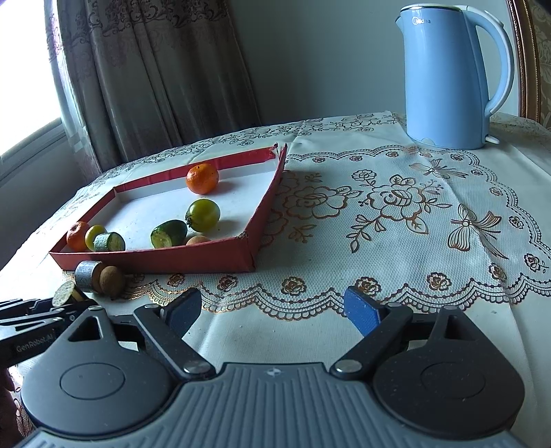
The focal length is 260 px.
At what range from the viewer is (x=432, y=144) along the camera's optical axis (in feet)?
1.062

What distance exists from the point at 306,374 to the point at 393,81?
41.91 inches

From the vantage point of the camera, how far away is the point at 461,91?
25.3cm

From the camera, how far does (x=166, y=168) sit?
504 millimetres

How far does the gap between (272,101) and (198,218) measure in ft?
3.722

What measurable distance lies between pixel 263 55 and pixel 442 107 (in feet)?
3.432

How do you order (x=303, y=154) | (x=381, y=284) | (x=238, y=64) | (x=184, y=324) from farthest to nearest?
(x=238, y=64), (x=303, y=154), (x=381, y=284), (x=184, y=324)

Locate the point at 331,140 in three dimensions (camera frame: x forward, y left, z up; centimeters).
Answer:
(40.6, -9.6, 15.0)

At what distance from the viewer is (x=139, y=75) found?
750 mm

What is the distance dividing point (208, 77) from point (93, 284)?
45.58 inches

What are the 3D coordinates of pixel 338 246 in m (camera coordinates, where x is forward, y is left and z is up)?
(0.202, -0.052, -0.013)

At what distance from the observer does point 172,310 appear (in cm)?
9.7

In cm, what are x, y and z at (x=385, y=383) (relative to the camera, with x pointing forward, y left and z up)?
(4.8, -2.6, -3.5)

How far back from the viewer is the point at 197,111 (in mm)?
989

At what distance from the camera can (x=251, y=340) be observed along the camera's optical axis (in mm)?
151

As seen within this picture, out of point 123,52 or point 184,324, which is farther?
point 123,52

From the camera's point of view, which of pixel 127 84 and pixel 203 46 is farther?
pixel 203 46

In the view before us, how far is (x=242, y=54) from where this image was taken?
42.90 inches

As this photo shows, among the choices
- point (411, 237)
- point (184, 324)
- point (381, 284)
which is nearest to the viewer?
point (184, 324)

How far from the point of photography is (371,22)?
68.9 cm

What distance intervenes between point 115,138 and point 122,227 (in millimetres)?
651

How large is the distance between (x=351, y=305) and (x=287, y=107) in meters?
1.211

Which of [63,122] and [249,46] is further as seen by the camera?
[249,46]
